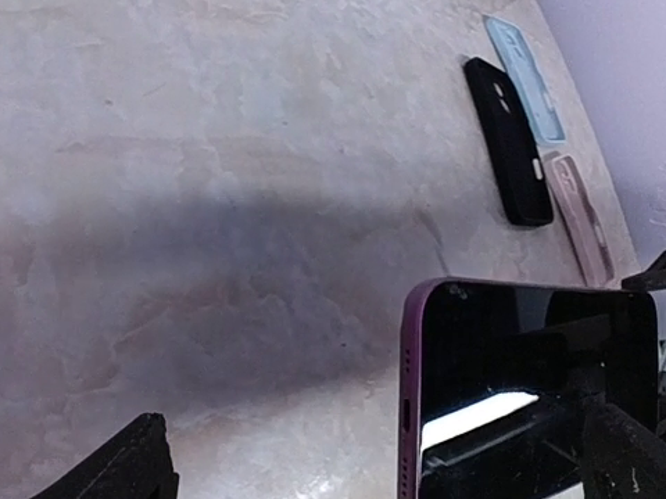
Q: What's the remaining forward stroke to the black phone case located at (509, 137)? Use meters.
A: About 0.337 m along the axis.
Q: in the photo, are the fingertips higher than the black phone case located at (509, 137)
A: No.
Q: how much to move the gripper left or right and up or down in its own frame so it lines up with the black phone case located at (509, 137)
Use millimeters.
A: It's 123 mm to the right and 47 mm down in the gripper's frame.
